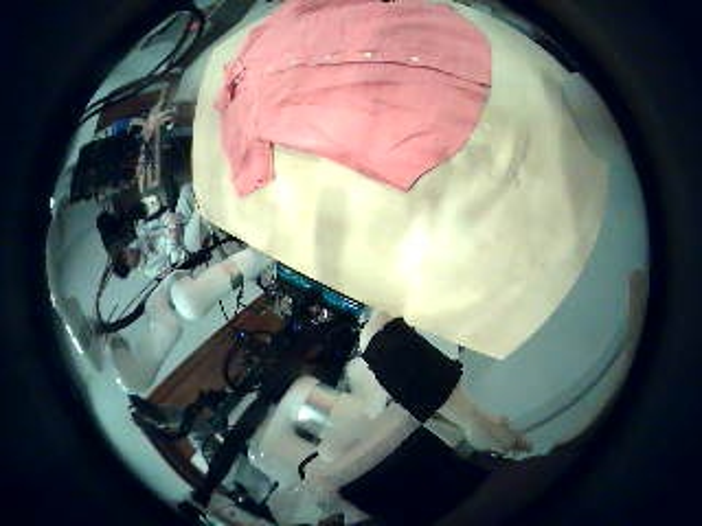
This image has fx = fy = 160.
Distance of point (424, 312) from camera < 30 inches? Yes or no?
yes
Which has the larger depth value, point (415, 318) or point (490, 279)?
point (415, 318)
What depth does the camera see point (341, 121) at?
8.9 inches
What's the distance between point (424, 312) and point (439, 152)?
11.9 inches
